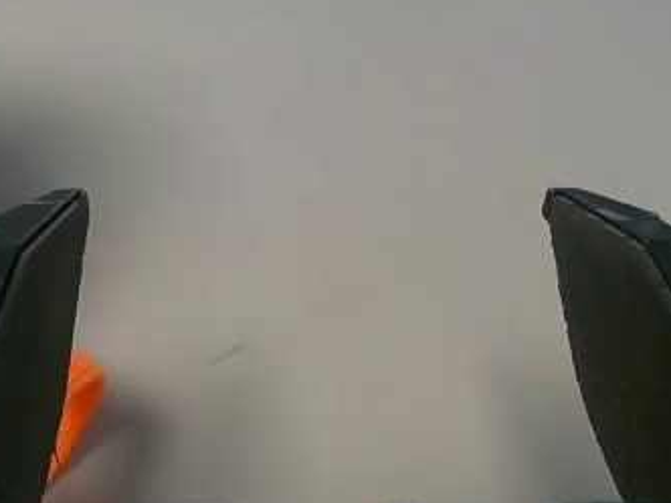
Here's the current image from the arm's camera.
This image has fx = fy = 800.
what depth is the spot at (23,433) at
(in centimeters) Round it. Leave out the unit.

9

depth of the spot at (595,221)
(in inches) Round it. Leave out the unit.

4

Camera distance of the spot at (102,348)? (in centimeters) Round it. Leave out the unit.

19

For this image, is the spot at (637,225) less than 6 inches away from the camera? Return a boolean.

true

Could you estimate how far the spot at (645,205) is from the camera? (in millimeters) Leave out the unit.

246

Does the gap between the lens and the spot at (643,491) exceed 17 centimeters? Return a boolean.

false

